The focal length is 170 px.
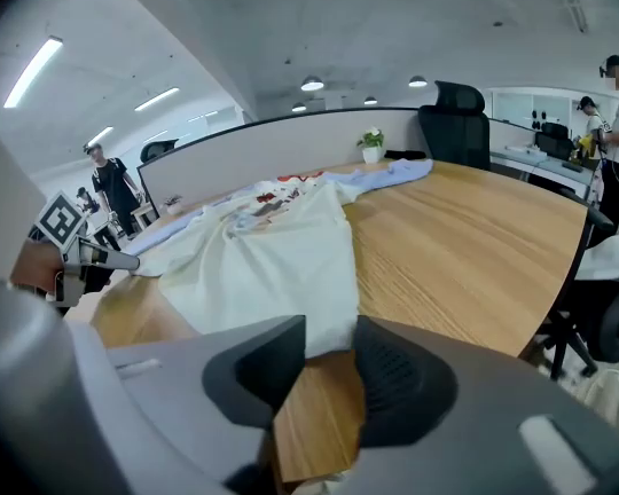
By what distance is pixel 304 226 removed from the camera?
254 millimetres

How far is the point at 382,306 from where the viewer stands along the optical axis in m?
0.126

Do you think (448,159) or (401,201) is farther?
(448,159)

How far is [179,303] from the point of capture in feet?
0.576

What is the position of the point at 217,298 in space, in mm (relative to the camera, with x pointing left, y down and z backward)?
(96, 53, -170)

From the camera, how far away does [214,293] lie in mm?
176

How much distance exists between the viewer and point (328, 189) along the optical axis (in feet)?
0.848

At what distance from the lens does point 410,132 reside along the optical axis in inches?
27.03

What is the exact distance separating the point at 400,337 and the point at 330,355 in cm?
7.5

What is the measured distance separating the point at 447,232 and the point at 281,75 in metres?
5.829

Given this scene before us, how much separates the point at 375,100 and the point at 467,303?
7.573 m

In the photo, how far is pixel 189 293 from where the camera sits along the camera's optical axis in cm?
18.5

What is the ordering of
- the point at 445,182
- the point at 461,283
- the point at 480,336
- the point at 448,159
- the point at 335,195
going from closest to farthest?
the point at 480,336
the point at 461,283
the point at 335,195
the point at 445,182
the point at 448,159

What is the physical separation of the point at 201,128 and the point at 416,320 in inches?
230.56

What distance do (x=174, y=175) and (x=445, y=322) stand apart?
3.022 ft

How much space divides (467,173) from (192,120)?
19.416 ft

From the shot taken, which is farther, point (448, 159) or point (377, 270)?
point (448, 159)

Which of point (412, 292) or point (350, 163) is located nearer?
point (412, 292)

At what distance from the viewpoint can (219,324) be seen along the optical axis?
0.143 m

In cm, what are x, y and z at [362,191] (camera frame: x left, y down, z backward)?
(-11.0, -11.6, -33.7)

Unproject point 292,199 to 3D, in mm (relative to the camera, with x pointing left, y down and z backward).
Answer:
(37, -103, -369)

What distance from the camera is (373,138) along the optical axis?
0.579 meters

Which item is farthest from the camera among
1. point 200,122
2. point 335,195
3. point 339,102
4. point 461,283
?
point 339,102
